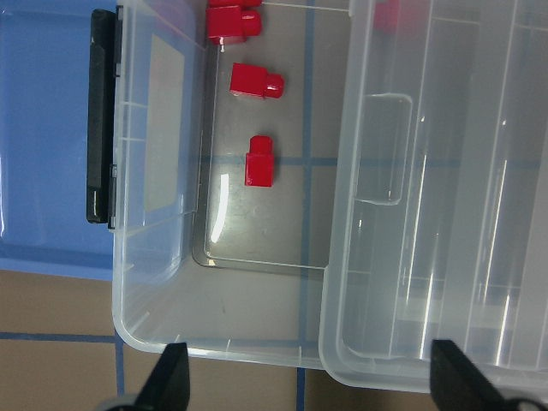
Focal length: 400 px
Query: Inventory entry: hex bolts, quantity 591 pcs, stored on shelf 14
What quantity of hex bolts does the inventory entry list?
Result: 591 pcs
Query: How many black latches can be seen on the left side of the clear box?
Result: One
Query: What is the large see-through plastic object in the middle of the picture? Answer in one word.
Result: Box
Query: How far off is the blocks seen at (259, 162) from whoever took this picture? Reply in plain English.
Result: The camera is 442 mm from the blocks seen at (259, 162).
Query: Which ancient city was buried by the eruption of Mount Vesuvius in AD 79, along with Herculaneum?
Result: Pompeii
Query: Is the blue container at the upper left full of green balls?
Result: No
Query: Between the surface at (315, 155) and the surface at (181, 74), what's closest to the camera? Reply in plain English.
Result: I'd say the surface at (181, 74).
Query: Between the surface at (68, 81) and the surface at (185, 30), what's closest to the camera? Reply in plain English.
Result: The surface at (185, 30) is closer.
